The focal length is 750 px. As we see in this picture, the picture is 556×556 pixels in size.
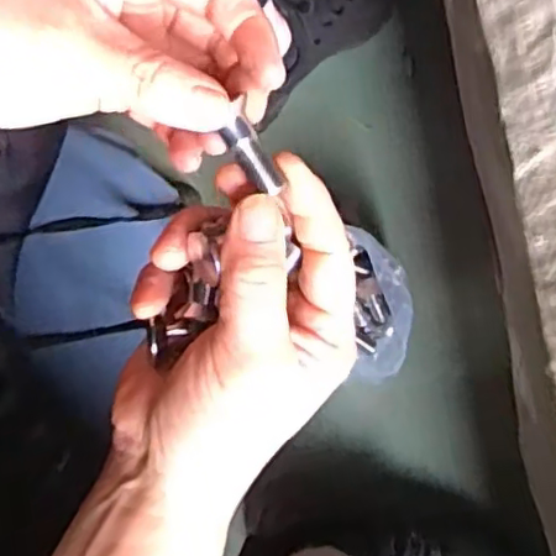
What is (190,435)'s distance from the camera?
10.02 inches

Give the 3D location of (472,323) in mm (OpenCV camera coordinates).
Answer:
(180, 41, 683)

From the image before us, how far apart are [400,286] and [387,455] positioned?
17.8cm

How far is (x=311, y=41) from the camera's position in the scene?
60.3 cm

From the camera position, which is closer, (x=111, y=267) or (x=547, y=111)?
(x=547, y=111)

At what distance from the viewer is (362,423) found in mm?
672

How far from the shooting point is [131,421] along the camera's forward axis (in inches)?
10.80

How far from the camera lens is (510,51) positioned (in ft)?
1.218

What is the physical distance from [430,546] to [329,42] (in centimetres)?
41.1

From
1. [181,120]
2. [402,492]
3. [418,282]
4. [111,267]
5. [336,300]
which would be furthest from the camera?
[418,282]

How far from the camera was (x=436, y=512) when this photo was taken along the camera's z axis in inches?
24.40

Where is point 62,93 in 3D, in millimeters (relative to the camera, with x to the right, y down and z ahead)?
(-72, -62, 255)

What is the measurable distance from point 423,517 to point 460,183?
293 mm

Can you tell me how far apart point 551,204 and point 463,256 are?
327 mm

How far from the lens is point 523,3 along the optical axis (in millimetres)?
367

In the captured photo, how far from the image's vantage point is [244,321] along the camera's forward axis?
24.4 centimetres

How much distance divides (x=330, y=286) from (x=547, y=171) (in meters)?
0.165

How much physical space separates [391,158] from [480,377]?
22.2 cm

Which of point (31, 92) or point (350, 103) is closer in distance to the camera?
point (31, 92)

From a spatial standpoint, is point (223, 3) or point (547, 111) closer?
point (223, 3)

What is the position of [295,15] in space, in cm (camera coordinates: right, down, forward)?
(1.4, -21.1, 58.4)

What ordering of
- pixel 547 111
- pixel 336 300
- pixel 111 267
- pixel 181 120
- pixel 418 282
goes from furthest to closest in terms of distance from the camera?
pixel 418 282, pixel 111 267, pixel 547 111, pixel 336 300, pixel 181 120

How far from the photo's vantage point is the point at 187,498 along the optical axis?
262 mm
